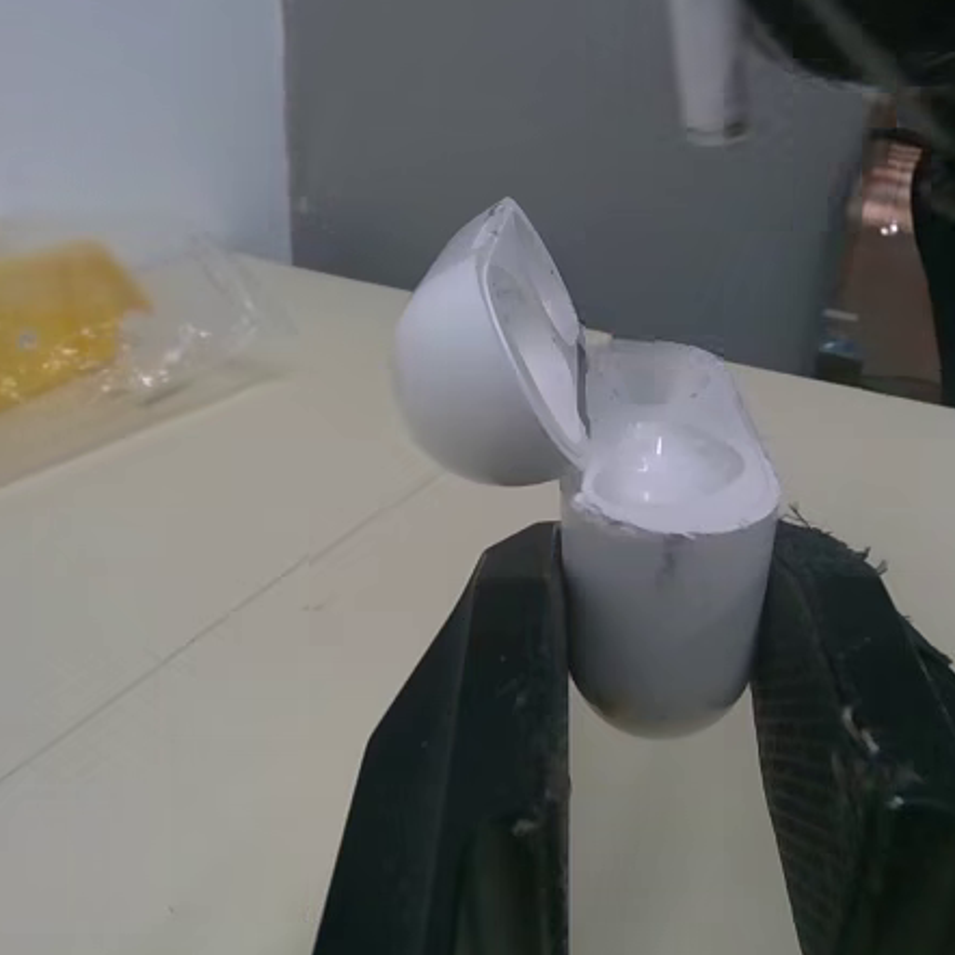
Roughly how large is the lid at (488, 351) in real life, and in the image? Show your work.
True size ≈ 2.7 cm
Endpoints: (482, 216), (494, 483)
Apparent size = √((494 - 482)² + (483 - 216)²) = 267 px
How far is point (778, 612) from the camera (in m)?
0.08
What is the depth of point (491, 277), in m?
0.08
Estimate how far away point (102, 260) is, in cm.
48.8
